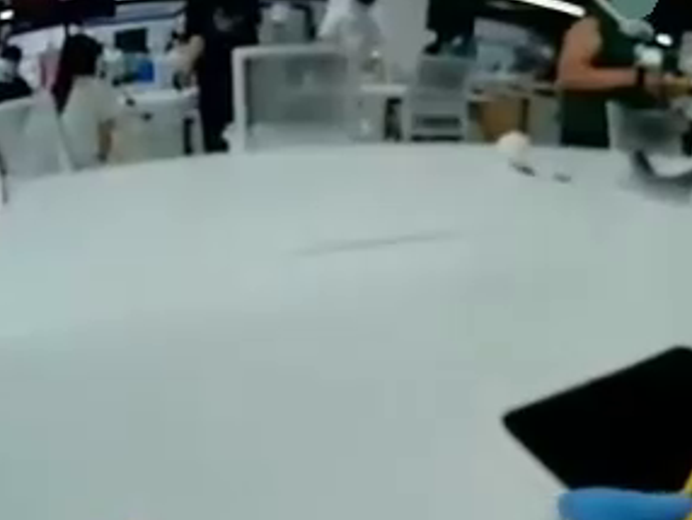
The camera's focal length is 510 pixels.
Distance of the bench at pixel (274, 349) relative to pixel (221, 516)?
16.3 cm
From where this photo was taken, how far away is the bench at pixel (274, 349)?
39.0 cm
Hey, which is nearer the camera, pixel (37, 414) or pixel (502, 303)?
pixel (37, 414)
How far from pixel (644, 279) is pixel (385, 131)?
283.3 cm
